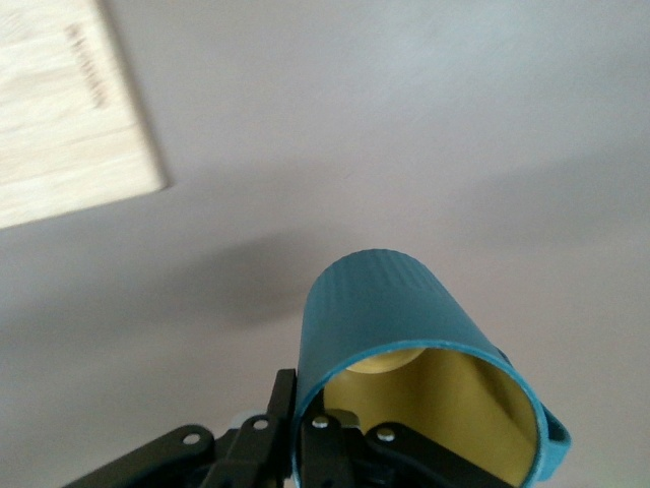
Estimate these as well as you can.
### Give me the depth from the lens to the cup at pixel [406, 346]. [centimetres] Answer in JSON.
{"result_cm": 11.7}

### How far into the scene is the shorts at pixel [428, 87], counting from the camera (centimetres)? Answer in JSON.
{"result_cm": null}

